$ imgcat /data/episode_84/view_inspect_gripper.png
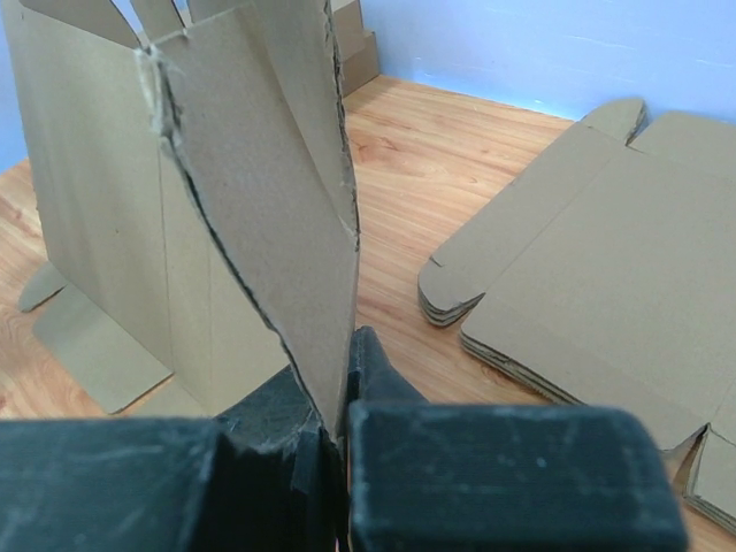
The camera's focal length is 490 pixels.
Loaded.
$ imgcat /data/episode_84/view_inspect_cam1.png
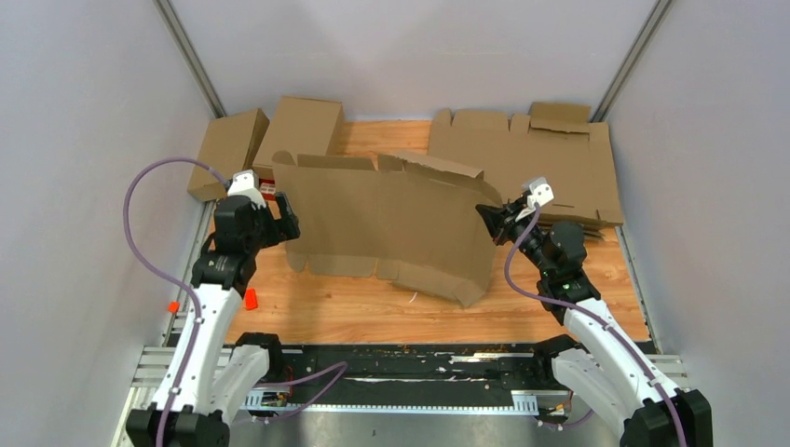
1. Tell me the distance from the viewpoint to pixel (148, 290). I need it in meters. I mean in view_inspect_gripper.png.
0.383 m
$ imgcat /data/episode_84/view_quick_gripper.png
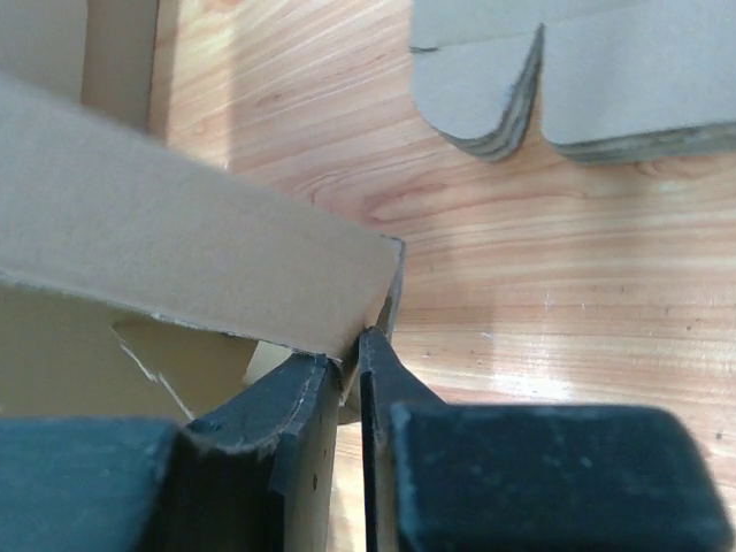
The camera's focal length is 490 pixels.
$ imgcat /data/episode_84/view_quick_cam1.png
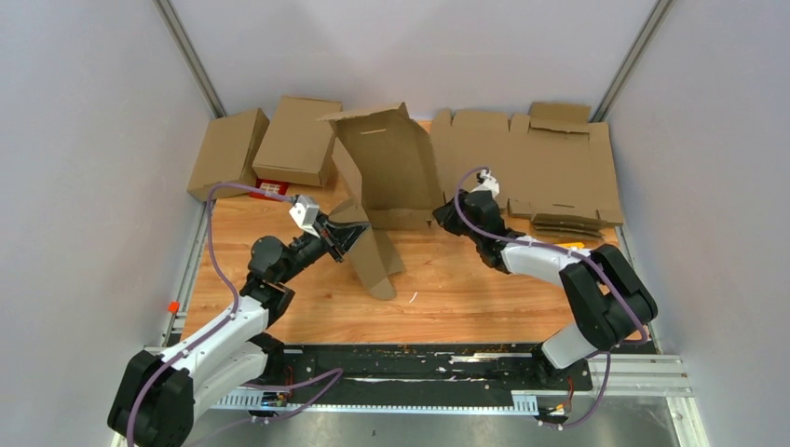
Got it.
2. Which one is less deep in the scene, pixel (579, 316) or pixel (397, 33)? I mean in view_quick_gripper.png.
Pixel (579, 316)
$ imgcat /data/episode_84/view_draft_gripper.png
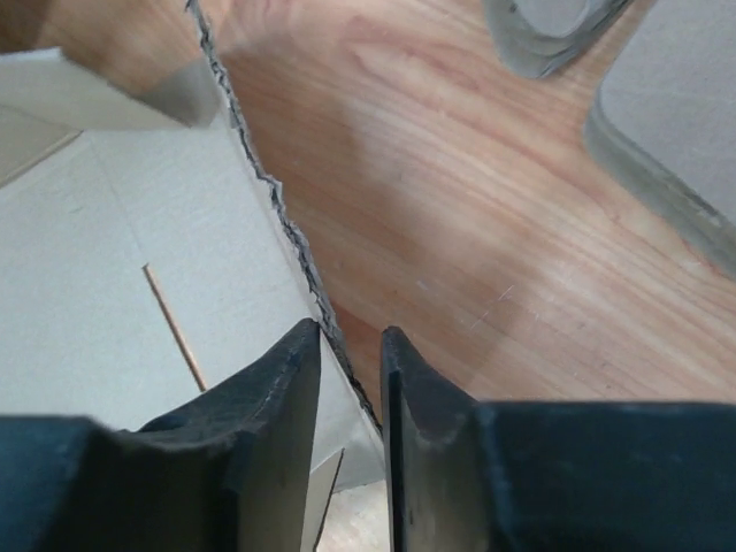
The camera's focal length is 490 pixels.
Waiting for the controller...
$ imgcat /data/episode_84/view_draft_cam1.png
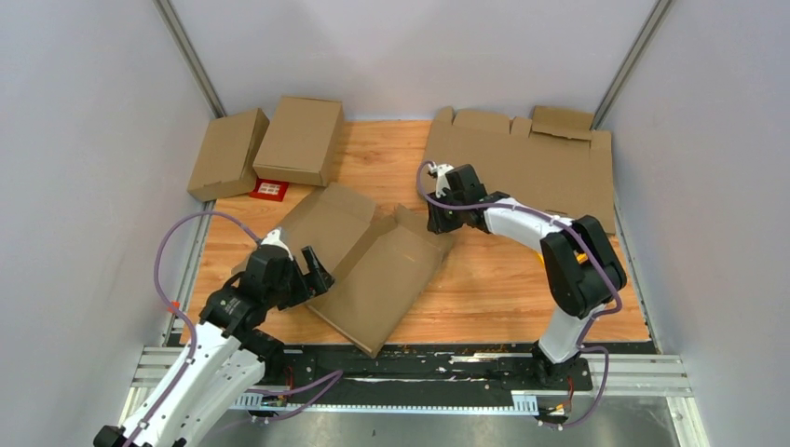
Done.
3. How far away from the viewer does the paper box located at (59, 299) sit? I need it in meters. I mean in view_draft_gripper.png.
0.224 m
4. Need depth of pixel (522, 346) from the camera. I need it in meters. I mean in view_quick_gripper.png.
0.201 m
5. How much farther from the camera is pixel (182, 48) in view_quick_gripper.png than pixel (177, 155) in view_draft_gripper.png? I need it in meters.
0.191 m
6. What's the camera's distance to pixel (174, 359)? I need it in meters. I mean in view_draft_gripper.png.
0.215 m
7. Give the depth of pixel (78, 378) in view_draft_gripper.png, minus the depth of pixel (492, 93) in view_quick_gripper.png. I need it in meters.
0.040 m
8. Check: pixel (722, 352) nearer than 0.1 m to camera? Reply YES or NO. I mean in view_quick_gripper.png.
NO
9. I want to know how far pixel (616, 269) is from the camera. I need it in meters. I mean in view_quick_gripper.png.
0.179 m
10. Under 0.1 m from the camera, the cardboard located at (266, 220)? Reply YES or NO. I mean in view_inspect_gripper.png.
YES
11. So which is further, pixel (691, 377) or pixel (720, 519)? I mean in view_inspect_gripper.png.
Pixel (691, 377)
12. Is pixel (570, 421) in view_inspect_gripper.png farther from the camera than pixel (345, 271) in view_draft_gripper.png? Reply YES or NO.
NO
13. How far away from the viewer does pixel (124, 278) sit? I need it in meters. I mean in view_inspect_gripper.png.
0.408 m
